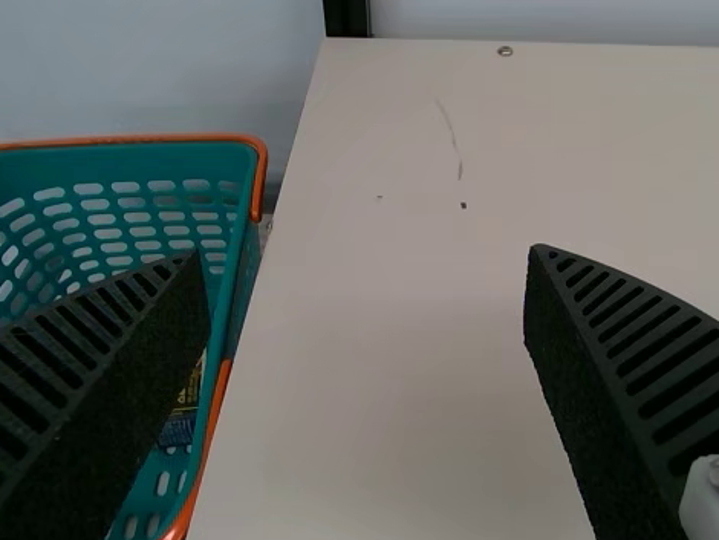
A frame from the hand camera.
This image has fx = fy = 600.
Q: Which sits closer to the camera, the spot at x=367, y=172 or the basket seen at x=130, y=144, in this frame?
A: spot at x=367, y=172
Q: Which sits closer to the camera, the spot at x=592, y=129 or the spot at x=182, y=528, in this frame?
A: spot at x=182, y=528
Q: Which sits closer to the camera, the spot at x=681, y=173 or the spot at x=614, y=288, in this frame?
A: spot at x=614, y=288
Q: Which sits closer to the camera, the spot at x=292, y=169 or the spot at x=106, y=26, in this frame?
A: spot at x=292, y=169
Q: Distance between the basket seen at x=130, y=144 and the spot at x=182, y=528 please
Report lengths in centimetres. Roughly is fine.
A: 37
